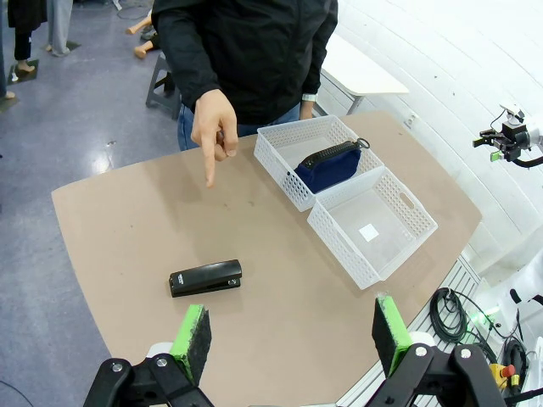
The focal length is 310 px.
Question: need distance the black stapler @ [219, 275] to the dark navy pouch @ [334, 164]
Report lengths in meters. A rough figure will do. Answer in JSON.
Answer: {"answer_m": 0.40}

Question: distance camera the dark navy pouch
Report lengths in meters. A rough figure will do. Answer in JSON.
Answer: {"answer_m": 0.71}

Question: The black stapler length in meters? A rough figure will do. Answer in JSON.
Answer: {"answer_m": 0.11}

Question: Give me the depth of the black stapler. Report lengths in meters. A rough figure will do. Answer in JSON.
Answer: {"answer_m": 0.47}

